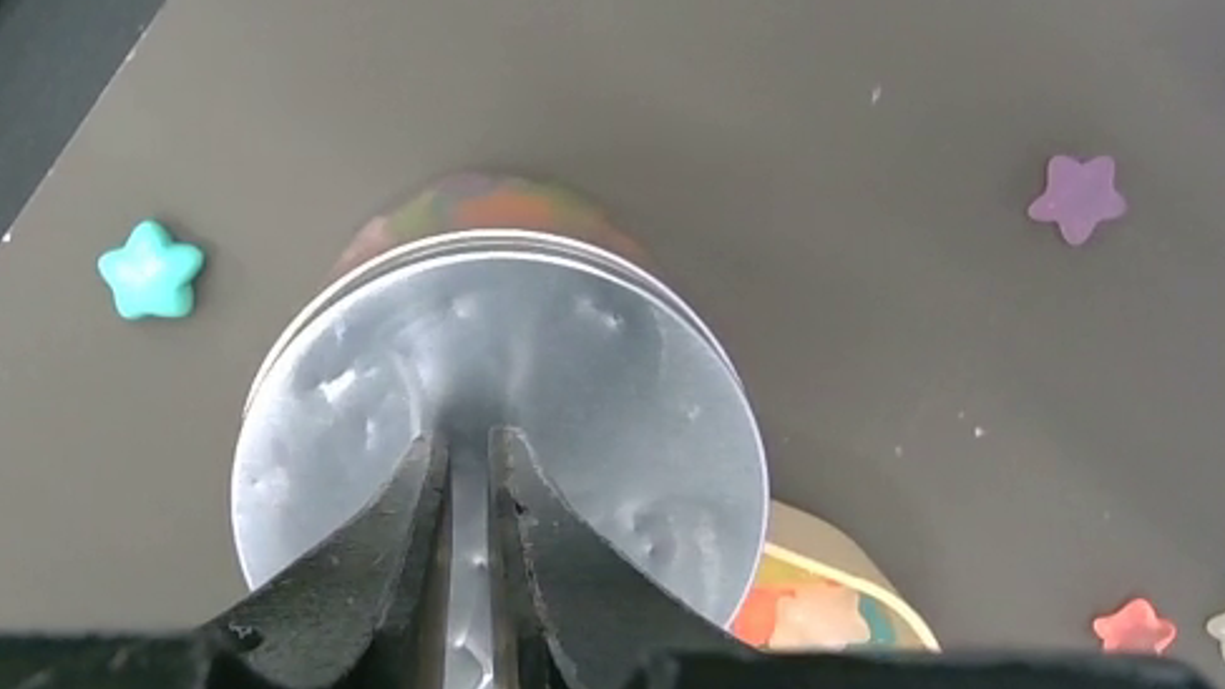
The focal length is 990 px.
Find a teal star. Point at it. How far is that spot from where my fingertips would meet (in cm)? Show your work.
Where the fingertips would meet: pixel (468, 459), depth ≈ 14.9 cm
Teal star: pixel (149, 272), depth ≈ 23.4 cm
Ahead = object depth - fingertip depth = 23.4 - 14.9 = 8.5 cm
Right of the fingertips ≈ -7.8 cm
Down from the fingertips ≈ -3.3 cm
Distance = √(ahead² + right² + down²) = √(8.5² + (-7.8)² + (-3.3)²) = 12.0 cm
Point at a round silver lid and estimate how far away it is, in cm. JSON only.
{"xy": [469, 335], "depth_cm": 14.3}
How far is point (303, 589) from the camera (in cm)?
8.8
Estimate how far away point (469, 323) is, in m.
0.143
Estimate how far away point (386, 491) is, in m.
0.117
